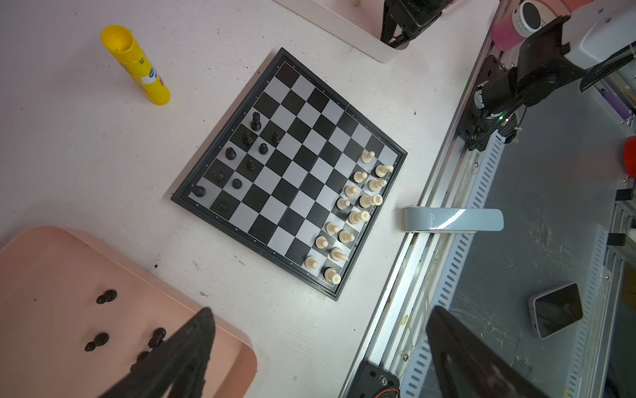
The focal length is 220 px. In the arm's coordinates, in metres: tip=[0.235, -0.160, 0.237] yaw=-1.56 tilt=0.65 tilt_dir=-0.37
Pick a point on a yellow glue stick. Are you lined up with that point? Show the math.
Yellow glue stick: pixel (120, 43)
Going straight down, the gripper lands at: (275, 258)
Offset right in the picture ~ -0.151 m
Offset up in the picture ~ 0.197 m
Picture right, in the arm's axes = (cos(yaw), sin(yaw)) = (cos(-1.56), sin(-1.56)) = (0.011, -1.000)
Picture up, in the arm's axes = (-sin(yaw), cos(yaw)) = (1.000, 0.011)
Move = offset right * picture right + offset up * picture up = -0.151 * (0.011, -1.000) + 0.197 * (1.000, 0.011) = (0.195, 0.153) m
Goal = tip + move = (0.235, -0.160) + (0.195, 0.153) = (0.430, -0.007) m
Distance to move = sqrt(0.195**2 + 0.153**2) = 0.248 m
Lined up (within 0.02 m)? 0.248 >= 0.02, so no
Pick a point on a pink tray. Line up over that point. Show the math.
Pink tray: pixel (58, 267)
Going straight down, the gripper lands at: (275, 258)
Offset right in the picture ~ -0.233 m
Offset up in the picture ~ 0.000 m
Picture right, in the arm's axes = (cos(yaw), sin(yaw)) = (cos(-1.56), sin(-1.56)) = (0.011, -1.000)
Picture up, in the arm's axes = (-sin(yaw), cos(yaw)) = (1.000, 0.011)
Move = offset right * picture right + offset up * picture up = -0.233 * (0.011, -1.000) + 0.000 * (1.000, 0.011) = (-0.003, 0.233) m
Goal = tip + move = (0.235, -0.160) + (-0.003, 0.233) = (0.232, 0.073) m
Distance to move = sqrt((-0.003)**2 + 0.233**2) = 0.233 m
Lined up before moving (within 0.02 m)? 0.233 >= 0.02, so no
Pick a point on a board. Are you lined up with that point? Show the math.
Board: pixel (275, 213)
Going straight down, the gripper lands at: (275, 258)
Offset right in the picture ~ -0.001 m
Offset up in the picture ~ 0.056 m
Picture right, in the arm's axes = (cos(yaw), sin(yaw)) = (cos(-1.56), sin(-1.56)) = (0.011, -1.000)
Picture up, in the arm's axes = (-sin(yaw), cos(yaw)) = (1.000, 0.011)
Move = offset right * picture right + offset up * picture up = -0.001 * (0.011, -1.000) + 0.056 * (1.000, 0.011) = (0.056, 0.002) m
Goal = tip + move = (0.235, -0.160) + (0.056, 0.002) = (0.291, -0.158) m
Distance to move = sqrt(0.056**2 + 0.002**2) = 0.056 m
Lined up (within 0.02 m)? 0.056 >= 0.02, so no
